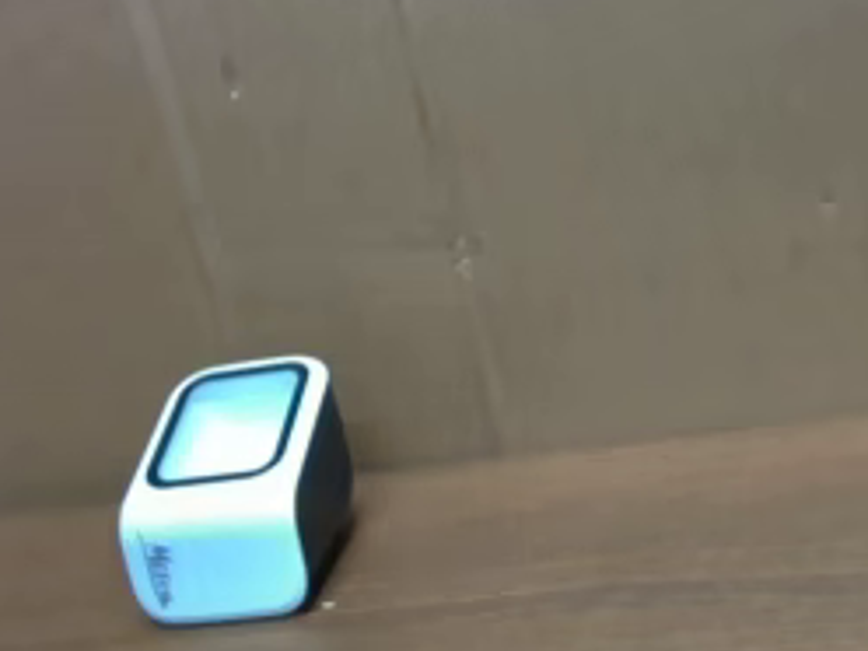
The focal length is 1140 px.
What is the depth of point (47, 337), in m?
0.678
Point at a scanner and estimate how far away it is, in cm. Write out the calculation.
Location: (239, 495)
Endpoints: (127, 491), (351, 491)
Span in the image = 351 − 127 = 224 px
Actual span ≈ 10.9 cm
Depth = focal length × actual span / span in the image = 1140 × 10.9 / 224 = 55.5 cm
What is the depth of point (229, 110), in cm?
59.3
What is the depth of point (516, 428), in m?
0.651
